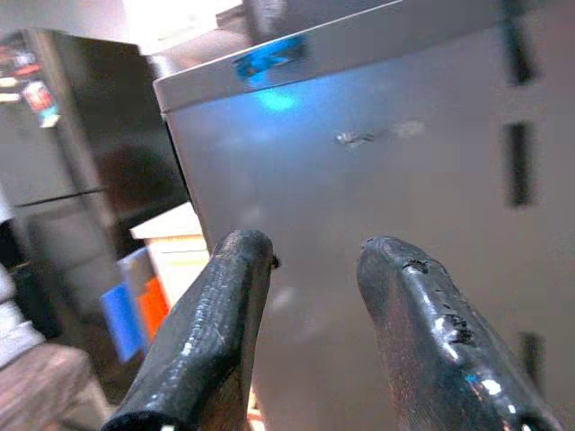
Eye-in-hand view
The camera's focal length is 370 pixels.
farther from camera: the point at <233, 86> than the point at <269, 269>? Yes or no?
Answer: Yes
Which of these two is further from the camera: the point at <241, 383>, the point at <178, 147>?
Answer: point at <178, 147>
How far back from the lens is the point at <424, 301>? (Unit: cm)
Answer: 6.6
Based on this photo, what's the distance between the point at <398, 319> and the point at <424, 301>? (Unit: cm)
Answer: 1.1
